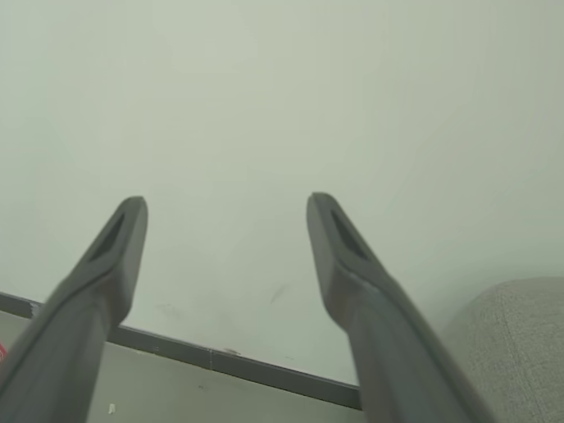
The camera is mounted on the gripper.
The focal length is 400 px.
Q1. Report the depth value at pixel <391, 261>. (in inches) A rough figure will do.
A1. About 20 inches

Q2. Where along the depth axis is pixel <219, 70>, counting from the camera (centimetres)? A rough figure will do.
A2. About 43 centimetres

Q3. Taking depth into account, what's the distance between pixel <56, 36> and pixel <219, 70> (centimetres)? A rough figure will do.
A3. About 21 centimetres

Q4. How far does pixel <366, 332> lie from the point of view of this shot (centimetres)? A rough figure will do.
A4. About 8 centimetres

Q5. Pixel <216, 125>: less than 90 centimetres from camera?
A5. Yes

